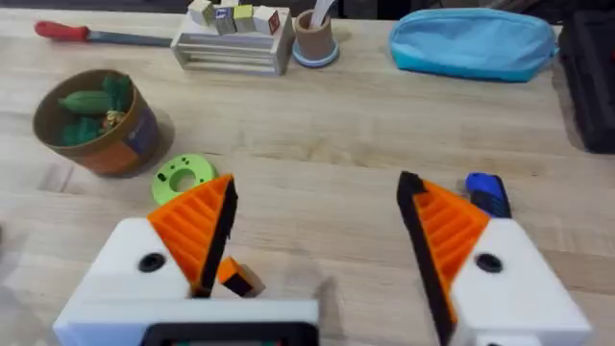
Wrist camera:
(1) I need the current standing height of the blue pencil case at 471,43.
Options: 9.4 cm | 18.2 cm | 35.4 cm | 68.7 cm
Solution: 9.4 cm
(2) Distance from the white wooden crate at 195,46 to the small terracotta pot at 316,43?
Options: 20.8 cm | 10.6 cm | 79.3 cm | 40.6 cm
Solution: 20.8 cm
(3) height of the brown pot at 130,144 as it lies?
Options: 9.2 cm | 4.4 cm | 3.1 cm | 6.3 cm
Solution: 9.2 cm
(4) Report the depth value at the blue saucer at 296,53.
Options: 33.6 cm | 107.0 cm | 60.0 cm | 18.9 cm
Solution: 60.0 cm
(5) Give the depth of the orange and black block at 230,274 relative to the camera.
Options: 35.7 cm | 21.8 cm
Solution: 35.7 cm
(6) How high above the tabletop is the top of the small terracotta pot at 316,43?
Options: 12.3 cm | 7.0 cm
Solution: 7.0 cm
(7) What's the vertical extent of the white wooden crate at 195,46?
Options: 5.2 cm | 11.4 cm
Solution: 5.2 cm
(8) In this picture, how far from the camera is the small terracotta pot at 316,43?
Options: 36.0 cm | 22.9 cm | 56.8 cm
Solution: 56.8 cm
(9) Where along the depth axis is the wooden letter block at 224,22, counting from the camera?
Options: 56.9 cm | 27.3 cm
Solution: 56.9 cm
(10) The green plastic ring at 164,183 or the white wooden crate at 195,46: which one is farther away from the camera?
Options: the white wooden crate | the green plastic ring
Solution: the white wooden crate
